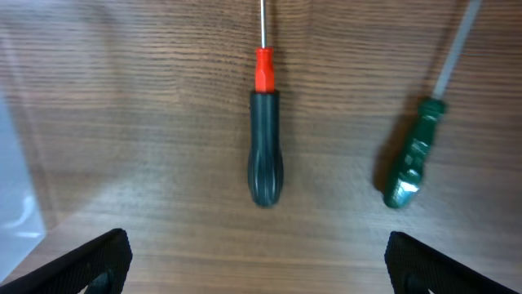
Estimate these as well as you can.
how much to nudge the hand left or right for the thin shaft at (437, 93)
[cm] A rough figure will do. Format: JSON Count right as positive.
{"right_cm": 11}
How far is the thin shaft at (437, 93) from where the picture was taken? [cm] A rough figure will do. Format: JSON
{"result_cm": 16}
